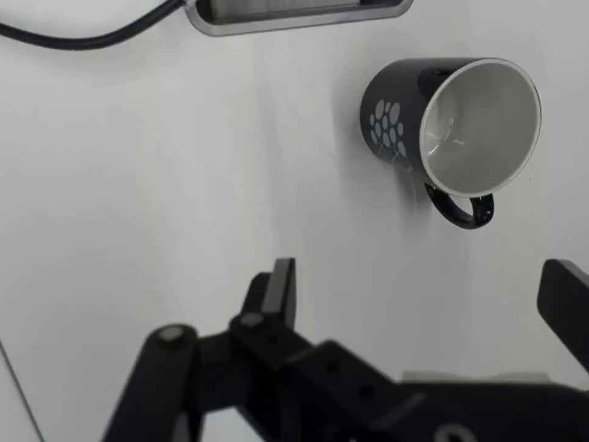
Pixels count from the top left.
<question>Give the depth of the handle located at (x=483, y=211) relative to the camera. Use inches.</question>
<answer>about 11.6in</answer>
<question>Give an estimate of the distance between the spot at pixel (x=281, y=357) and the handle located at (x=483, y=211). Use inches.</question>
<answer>about 9.3in</answer>
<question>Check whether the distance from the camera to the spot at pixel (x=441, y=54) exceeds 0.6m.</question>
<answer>no</answer>
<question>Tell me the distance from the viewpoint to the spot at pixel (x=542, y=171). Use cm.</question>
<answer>about 39.9cm</answer>
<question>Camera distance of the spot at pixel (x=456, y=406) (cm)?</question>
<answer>about 8.6cm</answer>
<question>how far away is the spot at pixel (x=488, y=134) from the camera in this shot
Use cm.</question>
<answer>about 31.1cm</answer>
